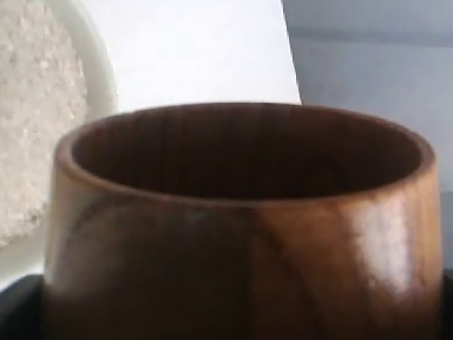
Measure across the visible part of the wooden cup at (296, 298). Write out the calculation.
Physical size ≈ 6.6 cm
Edge pixels: (44, 298), (440, 298)
Size in the image = 440 − 44 = 396 px
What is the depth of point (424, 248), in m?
0.091
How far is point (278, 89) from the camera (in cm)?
47.1
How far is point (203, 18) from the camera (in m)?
0.384
